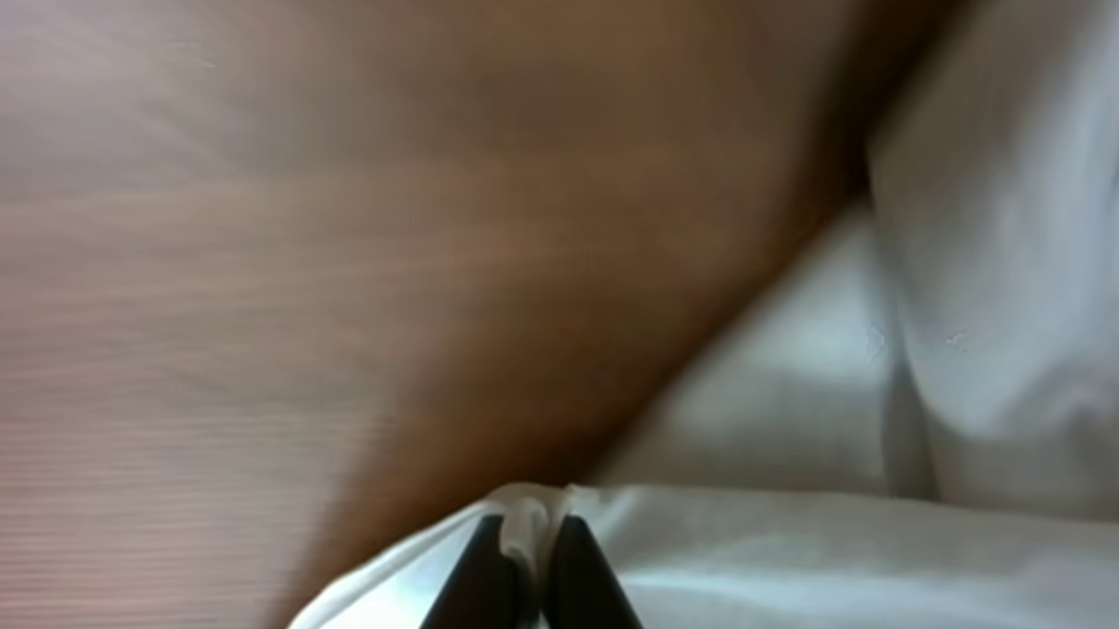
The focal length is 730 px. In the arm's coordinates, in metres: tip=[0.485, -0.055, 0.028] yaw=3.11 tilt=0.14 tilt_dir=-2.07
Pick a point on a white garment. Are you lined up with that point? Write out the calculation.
White garment: at (1003, 339)
Going straight down, the gripper lands at: (521, 411)
Error right in the image ≈ 0.089 m
Error up in the image ≈ 0.013 m
Image right, in the arm's axes = (cos(yaw), sin(yaw)) = (cos(3.11), sin(3.11)) = (-1.000, 0.032)
Image up, in the arm's axes = (-sin(yaw), cos(yaw)) = (-0.032, -1.000)
Move = error right × image right + error up × image up = 0.089 × (-1.000, 0.032) + 0.013 × (-0.032, -1.000) = (-0.089, -0.010) m
New position = tip + move = (0.485, -0.055) + (-0.089, -0.010) = (0.396, -0.065) m
Distance to move = √((-0.089)² + (-0.010)²) = 0.090 m
Lined up (within 0.02 m)? 0.090 ≥ 0.02, so no
